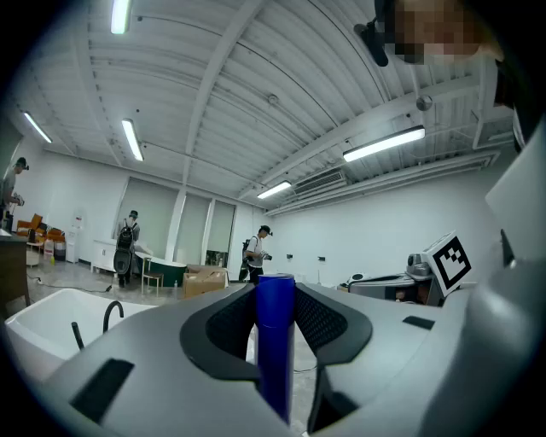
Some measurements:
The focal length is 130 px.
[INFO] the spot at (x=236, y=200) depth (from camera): 4.31 m
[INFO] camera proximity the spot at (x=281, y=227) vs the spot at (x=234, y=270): the spot at (x=234, y=270)
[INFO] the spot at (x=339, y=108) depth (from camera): 1.24 m
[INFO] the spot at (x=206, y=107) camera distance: 1.34 m
